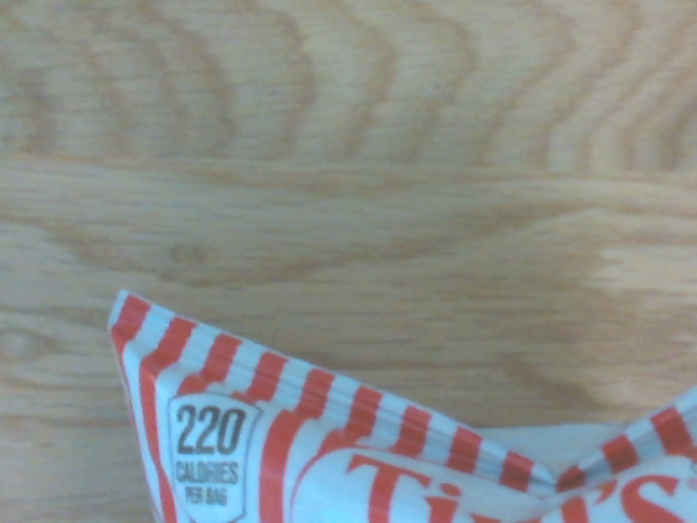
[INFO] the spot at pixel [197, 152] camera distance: 20cm.
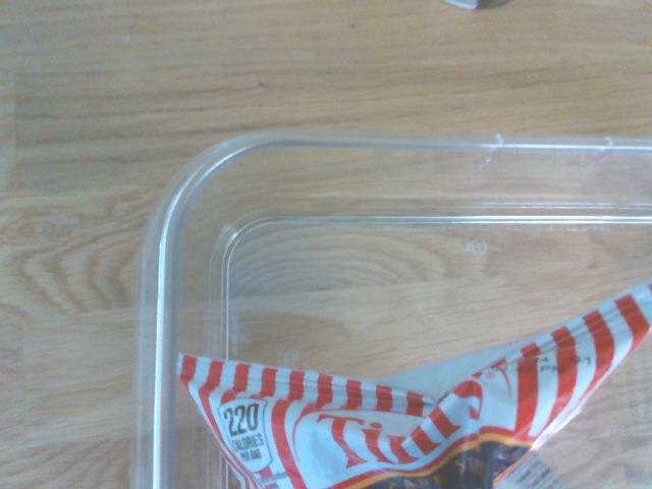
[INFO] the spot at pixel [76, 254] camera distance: 25cm.
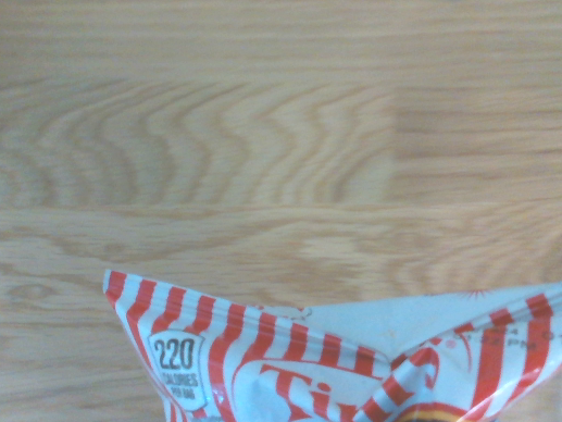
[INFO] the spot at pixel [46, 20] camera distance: 26cm.
